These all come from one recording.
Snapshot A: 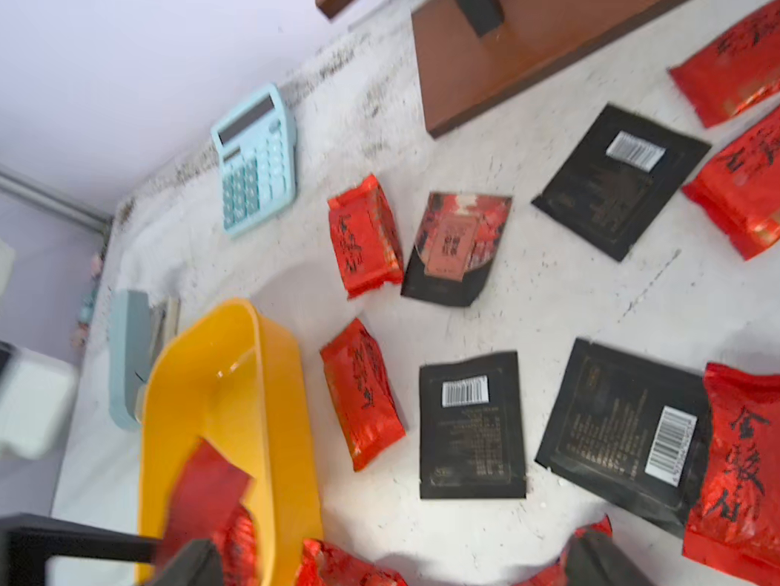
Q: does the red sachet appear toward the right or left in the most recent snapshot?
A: Right.
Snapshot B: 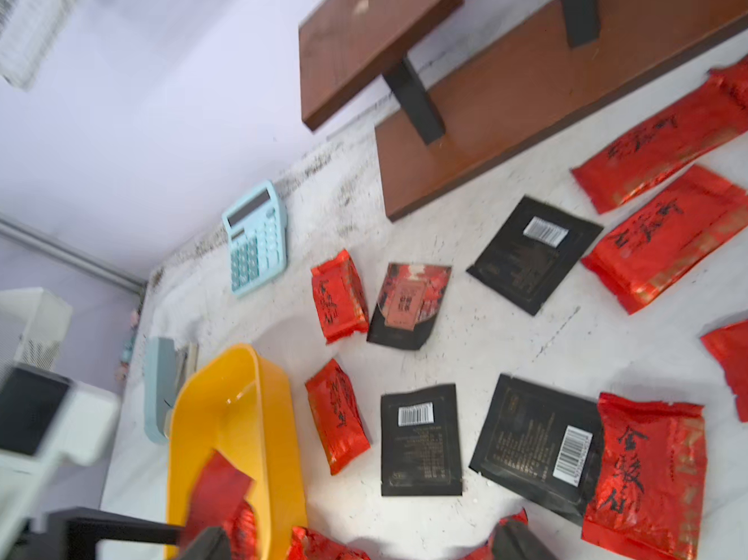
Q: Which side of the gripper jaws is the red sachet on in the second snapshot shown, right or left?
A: Right.
